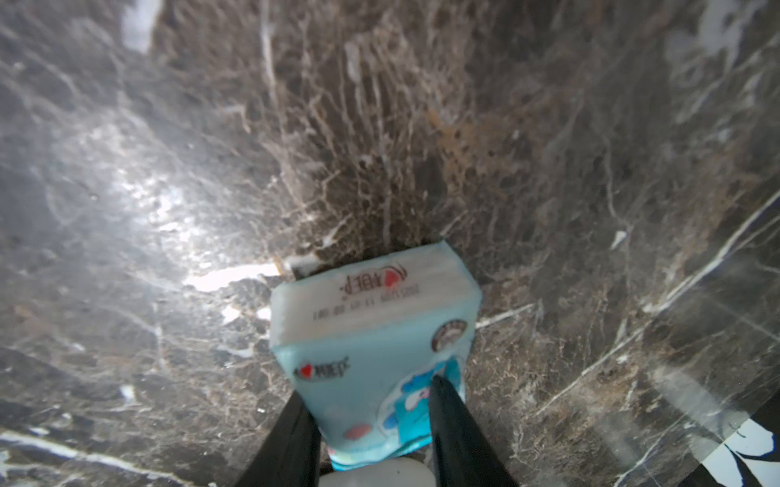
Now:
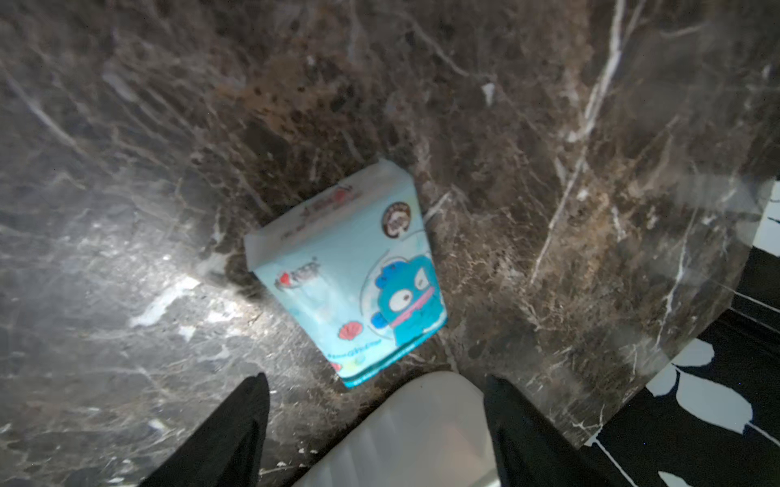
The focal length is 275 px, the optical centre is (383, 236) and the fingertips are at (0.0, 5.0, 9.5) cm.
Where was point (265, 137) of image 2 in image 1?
[434, 177]
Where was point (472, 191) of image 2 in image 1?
[550, 313]
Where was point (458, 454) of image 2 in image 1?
out of view
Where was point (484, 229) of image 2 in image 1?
[535, 349]
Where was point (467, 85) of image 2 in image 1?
[608, 224]
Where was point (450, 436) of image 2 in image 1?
out of view
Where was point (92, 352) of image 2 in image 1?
[125, 289]
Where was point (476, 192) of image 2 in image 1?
[552, 315]
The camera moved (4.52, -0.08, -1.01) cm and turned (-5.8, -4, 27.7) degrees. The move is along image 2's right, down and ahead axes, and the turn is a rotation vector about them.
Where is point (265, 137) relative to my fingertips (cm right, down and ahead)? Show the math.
Same point in image 1: (434, 177)
Lens distortion: small
Corrected for the turn = (434, 177) rotated by (5.8, 4, -27.7) degrees = (414, 125)
Parallax in x = 414 − 265 = 149 px
Pixels from centre = 414 − 383 = 31 px
Depth = (focal length × move right − pixels from centre × move ahead) / parallax = (275 × 4.52 − 31 × (-1.01)) / 149 = (1243 − (-31.31)) / 149 = 1274.31 / 149 = 8.6 cm
Right of the camera ≈ -3.6 cm
Down from the camera ≈ -2.9 cm
Offset = (right, down, depth) − fingertips = (-3.6, -2.9, 8.6) − (0.0, 5.0, 9.5) = (-3.6, -7.9, -0.9) cm
Between the fingers? no
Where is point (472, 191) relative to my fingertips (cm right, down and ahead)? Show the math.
Same point in image 1: (550, 313)
Lens distortion: small
Corrected for the turn = (550, 313) rotated by (5.8, 4, -27.7) degrees = (586, 194)
Parallax in x = 586 − 472 = 114 px
Pixels from centre = 586 − 383 = 203 px
Depth = (focal length × move right − pixels from centre × move ahead) / parallax = (275 × 4.52 − 203 × (-1.01)) / 114 = (1243 − (-205.03)) / 114 = 1448.03 / 114 = 12.7 cm
Right of the camera ≈ 4.1 cm
Down from the camera ≈ -1.9 cm
Offset = (right, down, depth) − fingertips = (4.1, -1.9, 12.7) − (0.0, 5.0, 9.5) = (4.1, -6.9, 3.2) cm
Between the fingers? no
